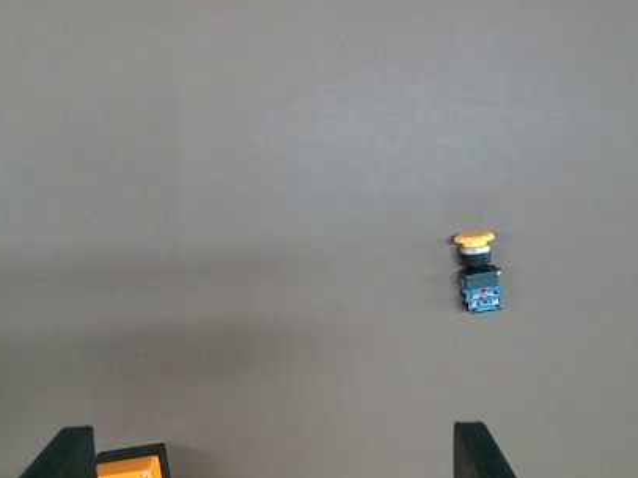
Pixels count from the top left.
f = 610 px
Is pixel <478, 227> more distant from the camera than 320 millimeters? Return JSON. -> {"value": true}
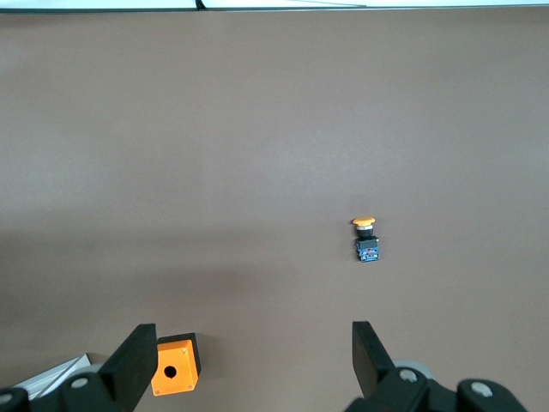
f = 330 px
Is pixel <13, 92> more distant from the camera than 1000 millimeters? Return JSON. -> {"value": false}
